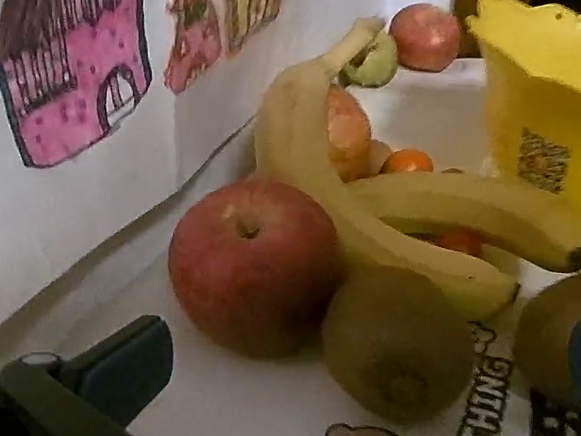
Find the distance between the red apple at (x=255, y=257) and the camera. Measure in millimeters. A rough figure will do. about 217 millimeters
Could you tell me whether the kiwi at (x=399, y=352) would fit into a gap 20 millimeters wide? Write 1 for yes and 0 for no. 0
